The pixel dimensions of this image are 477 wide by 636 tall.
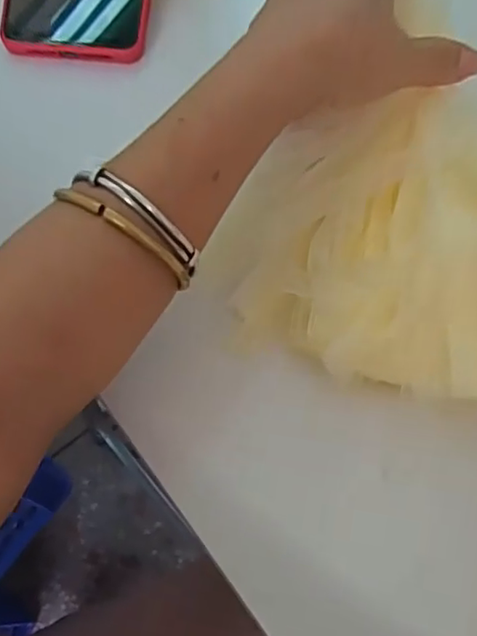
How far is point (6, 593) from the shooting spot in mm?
835

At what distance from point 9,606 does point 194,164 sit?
88.0cm

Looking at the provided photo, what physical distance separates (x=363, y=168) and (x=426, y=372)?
3.98 inches

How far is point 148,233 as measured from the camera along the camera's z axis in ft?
0.719

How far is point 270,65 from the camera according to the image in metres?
0.238

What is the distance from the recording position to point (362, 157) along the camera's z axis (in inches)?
11.87

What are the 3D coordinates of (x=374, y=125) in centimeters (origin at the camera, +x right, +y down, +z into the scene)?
(6.1, -8.6, 30.9)

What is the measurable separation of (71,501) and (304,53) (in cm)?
88.9

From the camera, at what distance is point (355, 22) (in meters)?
0.261

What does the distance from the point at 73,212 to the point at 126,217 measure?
0.063 feet

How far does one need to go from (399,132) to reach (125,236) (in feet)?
0.525

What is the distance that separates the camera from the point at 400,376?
0.883ft

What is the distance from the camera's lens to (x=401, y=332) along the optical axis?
269mm

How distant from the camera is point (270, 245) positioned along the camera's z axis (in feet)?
0.935

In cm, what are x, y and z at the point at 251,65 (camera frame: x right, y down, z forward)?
(0.2, -9.1, 24.2)

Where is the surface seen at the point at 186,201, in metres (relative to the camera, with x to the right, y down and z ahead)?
(-0.022, -0.042, 0.233)

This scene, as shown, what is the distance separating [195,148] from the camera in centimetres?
23.1

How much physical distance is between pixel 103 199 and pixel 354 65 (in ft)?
0.406
